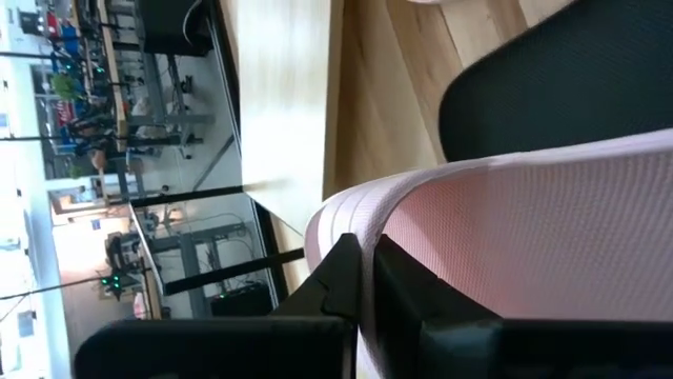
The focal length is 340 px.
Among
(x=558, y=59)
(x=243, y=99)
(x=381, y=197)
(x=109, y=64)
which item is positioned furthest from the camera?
(x=109, y=64)

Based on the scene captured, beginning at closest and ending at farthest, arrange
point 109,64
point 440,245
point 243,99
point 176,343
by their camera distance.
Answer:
point 176,343 < point 440,245 < point 243,99 < point 109,64

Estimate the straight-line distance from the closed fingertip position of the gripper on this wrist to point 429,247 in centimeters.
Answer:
3.9

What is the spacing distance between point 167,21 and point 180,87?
78.9cm

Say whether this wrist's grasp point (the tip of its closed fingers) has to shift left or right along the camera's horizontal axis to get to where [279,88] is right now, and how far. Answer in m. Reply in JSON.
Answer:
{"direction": "left", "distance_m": 0.071}

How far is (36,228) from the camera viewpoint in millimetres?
3369

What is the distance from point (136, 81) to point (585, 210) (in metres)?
4.257

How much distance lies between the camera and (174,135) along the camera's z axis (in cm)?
390.1

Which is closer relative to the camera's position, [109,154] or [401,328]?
[401,328]

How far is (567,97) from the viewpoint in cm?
15.9

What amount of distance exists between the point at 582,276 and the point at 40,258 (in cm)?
447.7

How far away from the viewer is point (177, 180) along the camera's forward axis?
13.313 feet

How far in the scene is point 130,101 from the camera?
11.753 feet

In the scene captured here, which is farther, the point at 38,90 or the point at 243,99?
the point at 38,90

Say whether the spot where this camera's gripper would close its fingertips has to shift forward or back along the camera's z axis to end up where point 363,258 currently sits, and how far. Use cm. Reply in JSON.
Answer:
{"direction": "back", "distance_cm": 2.1}

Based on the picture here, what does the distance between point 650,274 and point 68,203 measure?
4458mm

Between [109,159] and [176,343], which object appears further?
[109,159]

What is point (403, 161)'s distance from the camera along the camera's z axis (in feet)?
0.934

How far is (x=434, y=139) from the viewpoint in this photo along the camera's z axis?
0.257 meters

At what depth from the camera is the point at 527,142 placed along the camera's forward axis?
0.573 ft

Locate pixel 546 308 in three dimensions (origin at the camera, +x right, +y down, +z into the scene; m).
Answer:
(0.083, 0.046, 0.135)

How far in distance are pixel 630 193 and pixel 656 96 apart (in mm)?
49

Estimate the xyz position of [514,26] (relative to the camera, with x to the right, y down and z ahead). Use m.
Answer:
(0.104, -0.098, 0.199)

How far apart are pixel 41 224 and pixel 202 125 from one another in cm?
186.2

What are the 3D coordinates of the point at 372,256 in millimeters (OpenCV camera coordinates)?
(9, 17, 89)

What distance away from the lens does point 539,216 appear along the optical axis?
0.415 ft

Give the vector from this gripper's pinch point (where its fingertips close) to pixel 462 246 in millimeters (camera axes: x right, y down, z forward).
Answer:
(39, 3, 26)
